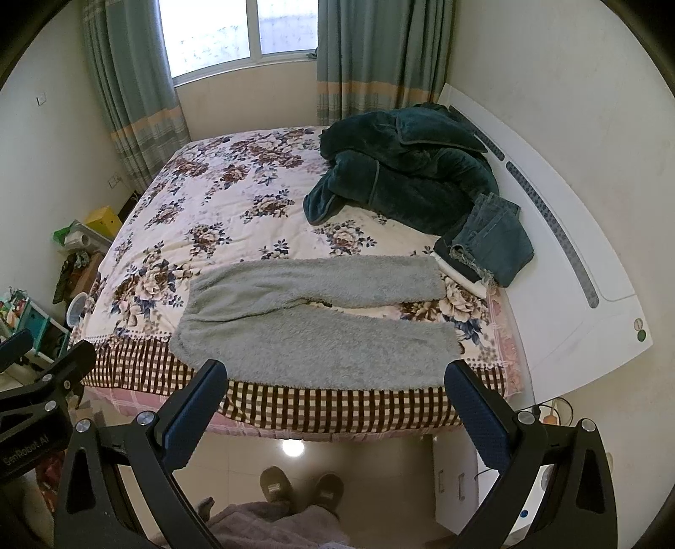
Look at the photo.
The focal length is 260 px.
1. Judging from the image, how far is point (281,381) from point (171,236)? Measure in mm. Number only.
928
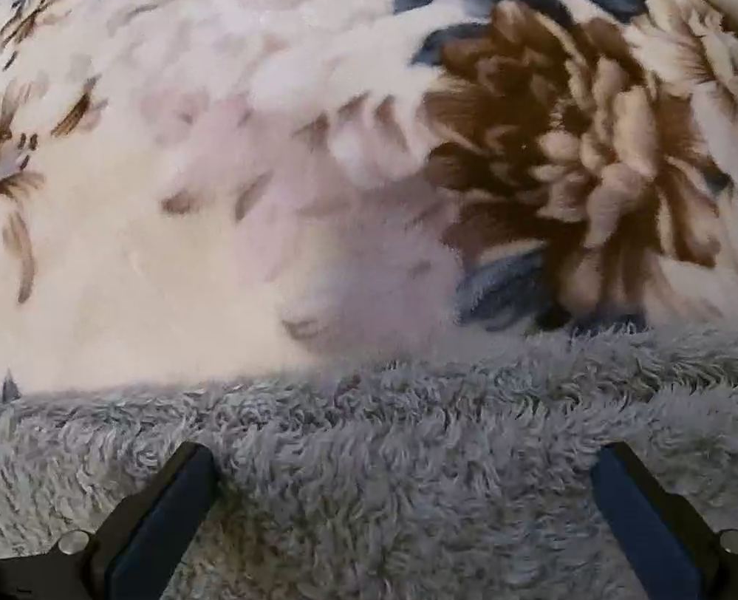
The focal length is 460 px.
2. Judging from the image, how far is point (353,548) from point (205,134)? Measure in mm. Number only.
161
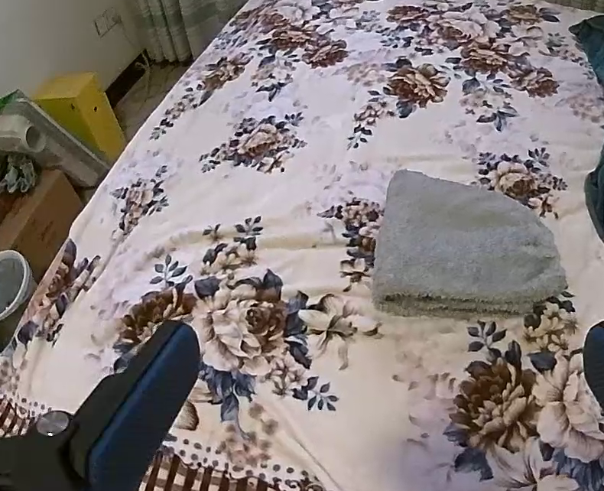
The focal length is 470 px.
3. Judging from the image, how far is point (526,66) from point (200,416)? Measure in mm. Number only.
1117
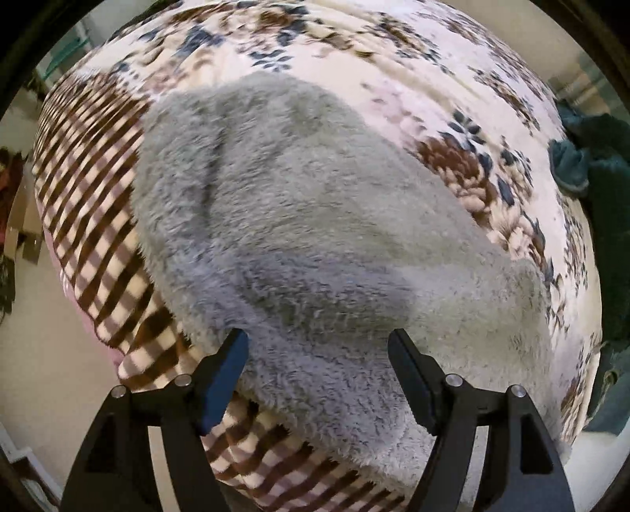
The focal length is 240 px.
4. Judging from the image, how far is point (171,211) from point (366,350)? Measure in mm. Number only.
162
